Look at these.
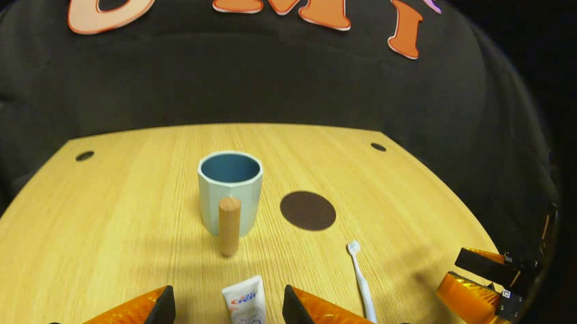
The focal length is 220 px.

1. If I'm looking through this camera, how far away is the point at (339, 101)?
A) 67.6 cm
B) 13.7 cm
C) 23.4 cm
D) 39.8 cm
A
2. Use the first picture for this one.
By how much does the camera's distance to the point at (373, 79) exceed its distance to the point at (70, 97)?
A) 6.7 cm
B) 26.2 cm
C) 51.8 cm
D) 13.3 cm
B
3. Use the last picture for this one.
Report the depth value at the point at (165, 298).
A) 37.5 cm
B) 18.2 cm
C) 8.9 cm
C
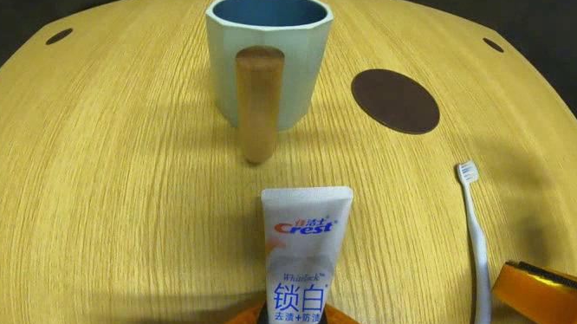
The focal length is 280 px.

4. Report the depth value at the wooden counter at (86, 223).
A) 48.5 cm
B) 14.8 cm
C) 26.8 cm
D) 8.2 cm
B
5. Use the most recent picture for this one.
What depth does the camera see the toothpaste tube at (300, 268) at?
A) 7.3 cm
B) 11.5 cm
B
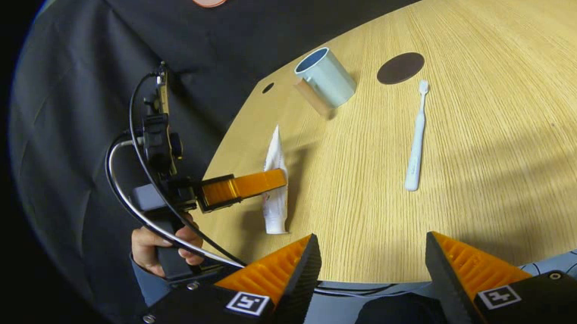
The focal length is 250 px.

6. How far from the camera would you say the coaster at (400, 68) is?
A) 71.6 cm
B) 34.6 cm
B
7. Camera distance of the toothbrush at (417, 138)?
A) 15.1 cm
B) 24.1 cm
B
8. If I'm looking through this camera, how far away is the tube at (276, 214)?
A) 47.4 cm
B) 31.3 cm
B
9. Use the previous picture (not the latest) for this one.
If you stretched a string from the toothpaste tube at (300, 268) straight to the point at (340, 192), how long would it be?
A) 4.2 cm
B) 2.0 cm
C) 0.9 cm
A
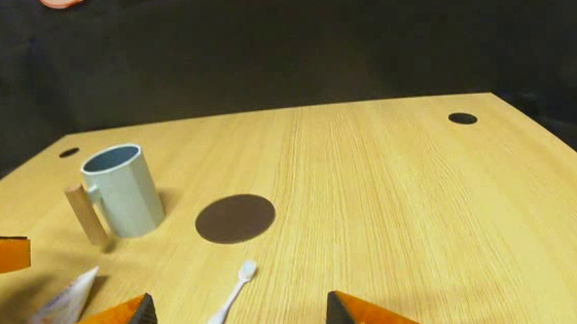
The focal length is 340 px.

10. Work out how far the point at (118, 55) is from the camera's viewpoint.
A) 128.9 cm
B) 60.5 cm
B
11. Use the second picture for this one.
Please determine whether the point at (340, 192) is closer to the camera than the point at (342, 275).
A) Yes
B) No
A
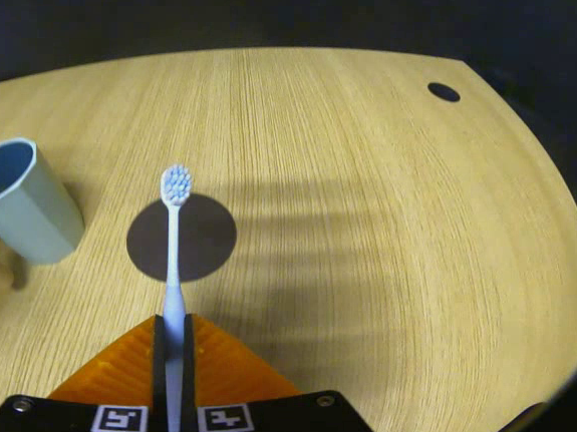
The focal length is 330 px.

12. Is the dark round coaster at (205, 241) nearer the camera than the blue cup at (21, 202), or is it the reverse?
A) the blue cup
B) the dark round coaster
A
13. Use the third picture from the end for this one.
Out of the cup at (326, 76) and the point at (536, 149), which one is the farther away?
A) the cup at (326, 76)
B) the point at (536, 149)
A
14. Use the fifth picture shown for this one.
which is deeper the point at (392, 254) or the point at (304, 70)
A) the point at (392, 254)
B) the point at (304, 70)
B
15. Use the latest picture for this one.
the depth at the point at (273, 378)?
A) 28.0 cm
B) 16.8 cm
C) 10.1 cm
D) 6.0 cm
C
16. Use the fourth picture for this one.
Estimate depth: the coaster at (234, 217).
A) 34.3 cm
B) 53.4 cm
A
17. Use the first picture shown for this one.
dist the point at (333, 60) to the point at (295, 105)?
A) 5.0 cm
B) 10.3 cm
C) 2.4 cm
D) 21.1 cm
D
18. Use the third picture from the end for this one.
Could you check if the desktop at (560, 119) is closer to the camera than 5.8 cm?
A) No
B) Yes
A
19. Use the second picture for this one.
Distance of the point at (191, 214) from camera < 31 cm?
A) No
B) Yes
B
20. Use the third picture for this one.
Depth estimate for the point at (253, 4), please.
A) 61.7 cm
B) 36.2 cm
A
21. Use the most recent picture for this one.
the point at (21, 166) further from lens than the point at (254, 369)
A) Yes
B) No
A
